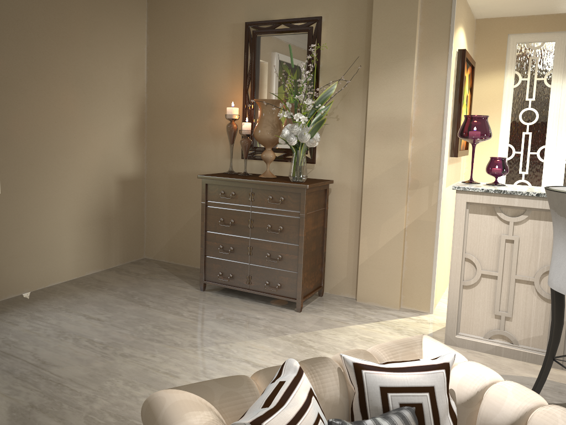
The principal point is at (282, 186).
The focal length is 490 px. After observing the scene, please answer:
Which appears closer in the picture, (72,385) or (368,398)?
(368,398)

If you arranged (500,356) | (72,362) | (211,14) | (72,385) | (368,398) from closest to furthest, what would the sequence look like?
(368,398) < (72,385) < (72,362) < (500,356) < (211,14)

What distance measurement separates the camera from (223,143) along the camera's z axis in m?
3.76

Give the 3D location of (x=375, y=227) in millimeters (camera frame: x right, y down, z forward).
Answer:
(606, 271, 3205)

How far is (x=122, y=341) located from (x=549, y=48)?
11.7 feet

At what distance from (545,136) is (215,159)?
2.53m

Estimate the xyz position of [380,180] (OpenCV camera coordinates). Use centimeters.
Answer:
(63, -4, 316)

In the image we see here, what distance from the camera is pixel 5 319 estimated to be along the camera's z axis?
2.79 m

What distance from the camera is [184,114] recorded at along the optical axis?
12.8 ft

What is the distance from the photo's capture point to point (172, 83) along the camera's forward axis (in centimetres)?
394

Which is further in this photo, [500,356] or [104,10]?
[104,10]

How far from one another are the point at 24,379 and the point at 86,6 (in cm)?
251

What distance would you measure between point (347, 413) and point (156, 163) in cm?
323

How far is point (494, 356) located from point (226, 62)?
8.63 ft

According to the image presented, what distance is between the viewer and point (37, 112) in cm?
320

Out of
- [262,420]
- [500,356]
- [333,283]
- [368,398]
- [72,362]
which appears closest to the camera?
[262,420]

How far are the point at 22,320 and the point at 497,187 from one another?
2.74 m

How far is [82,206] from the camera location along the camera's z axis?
3.58m

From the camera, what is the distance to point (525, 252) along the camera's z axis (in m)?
2.49

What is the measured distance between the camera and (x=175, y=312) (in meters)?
3.00

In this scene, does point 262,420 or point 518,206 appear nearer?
point 262,420

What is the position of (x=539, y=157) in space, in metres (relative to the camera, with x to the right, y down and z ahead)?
(1.97, -0.22, 3.76)

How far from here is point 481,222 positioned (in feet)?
8.46
